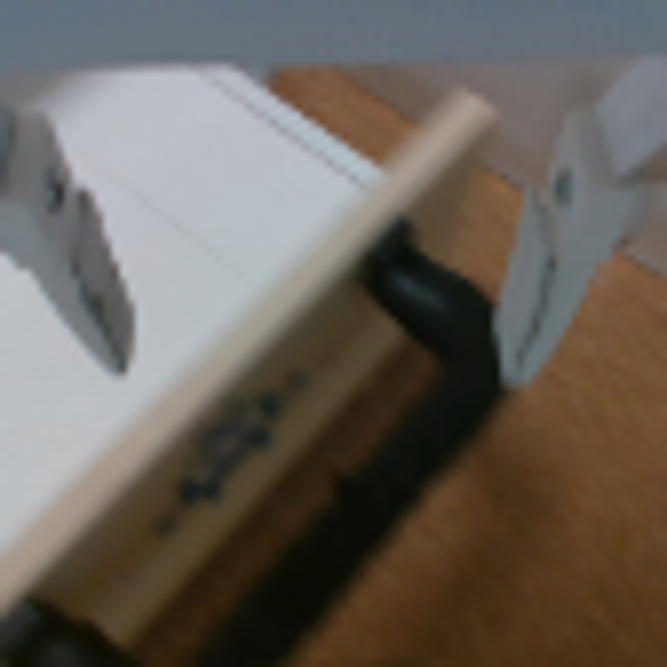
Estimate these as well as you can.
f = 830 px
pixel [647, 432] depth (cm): 46.7
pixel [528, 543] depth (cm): 44.4
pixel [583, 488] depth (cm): 45.6
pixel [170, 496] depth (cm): 32.9
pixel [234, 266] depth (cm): 38.4
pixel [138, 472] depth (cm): 28.6
